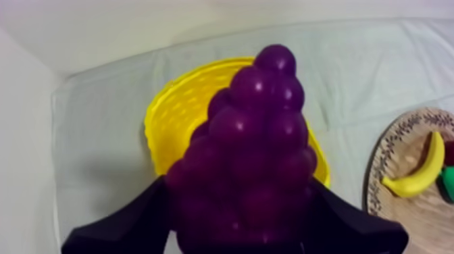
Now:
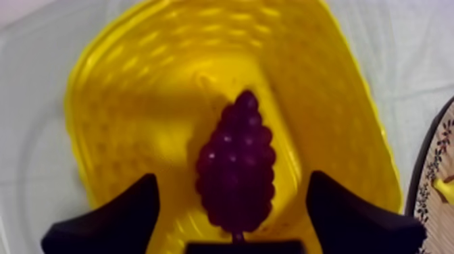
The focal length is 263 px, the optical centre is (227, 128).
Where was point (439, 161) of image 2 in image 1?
[385, 165]
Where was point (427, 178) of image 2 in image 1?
[375, 177]
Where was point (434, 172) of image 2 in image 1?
[382, 173]
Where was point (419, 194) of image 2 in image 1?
[370, 188]
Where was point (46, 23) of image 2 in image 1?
[107, 77]
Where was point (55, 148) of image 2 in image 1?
[115, 162]
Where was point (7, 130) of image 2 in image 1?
[72, 149]
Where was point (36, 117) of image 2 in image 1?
[99, 140]
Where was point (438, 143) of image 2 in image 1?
[383, 152]
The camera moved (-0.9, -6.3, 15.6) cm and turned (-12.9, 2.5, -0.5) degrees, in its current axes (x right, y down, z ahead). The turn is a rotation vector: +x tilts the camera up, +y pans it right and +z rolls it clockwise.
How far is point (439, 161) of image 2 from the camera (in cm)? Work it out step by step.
Match in image 1: (385, 165)
Lens distortion: too large to triangulate
Depth by eye ≈ 23.5 cm
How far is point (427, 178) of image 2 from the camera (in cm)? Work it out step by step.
Match in image 1: (375, 177)
Lens distortion: too large to triangulate
Depth by eye ≈ 23.4 cm
